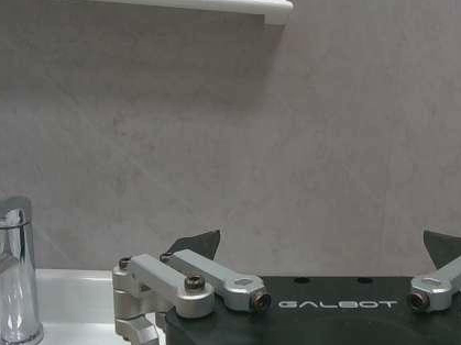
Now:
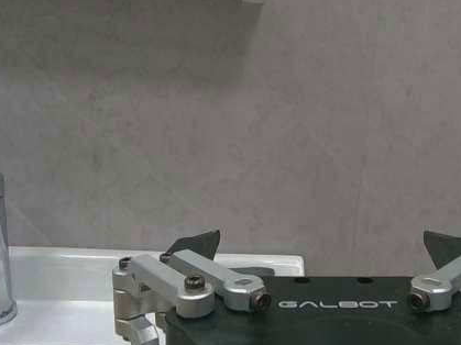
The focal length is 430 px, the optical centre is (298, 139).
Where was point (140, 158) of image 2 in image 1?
[163, 181]
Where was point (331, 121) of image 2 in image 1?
[355, 142]
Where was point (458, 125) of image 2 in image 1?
out of view
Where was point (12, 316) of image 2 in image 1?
[39, 340]
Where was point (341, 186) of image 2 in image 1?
[365, 207]
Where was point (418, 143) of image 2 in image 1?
[444, 163]
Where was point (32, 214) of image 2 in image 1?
[58, 237]
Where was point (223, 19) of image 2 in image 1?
[245, 41]
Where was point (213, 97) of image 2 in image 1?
[236, 119]
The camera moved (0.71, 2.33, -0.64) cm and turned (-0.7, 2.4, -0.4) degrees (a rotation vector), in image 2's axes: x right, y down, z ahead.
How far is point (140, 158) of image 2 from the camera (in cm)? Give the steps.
In image 1: (163, 181)
Lens distortion: small
Without the rotation = (163, 181) rotated by (0.7, -2.4, 0.4) degrees = (143, 175)
Shift in y = 175 - 158 = 17 px
Pixels from centre = 175 - 139 = 36 px
Depth = (focal length × move down - pixels from centre × move ahead) / shift = (430 × 2.33 - 36 × (-0.64)) / 17 = (1001.9 - (-23.04)) / 17 = 1024.94 / 17 = 60.3 cm
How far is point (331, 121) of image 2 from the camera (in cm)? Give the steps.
In image 1: (355, 142)
Lens distortion: small
Without the rotation = (355, 142) rotated by (0.7, -2.4, 0.4) degrees = (337, 137)
Shift in y = 137 - 121 = 16 px
Pixels from centre = 137 - 139 = -2 px
Depth = (focal length × move down - pixels from centre × move ahead) / shift = (430 × 2.33 - (-2) × (-0.64)) / 16 = (1001.9 - 1.28) / 16 = 1000.62 / 16 = 62.5 cm
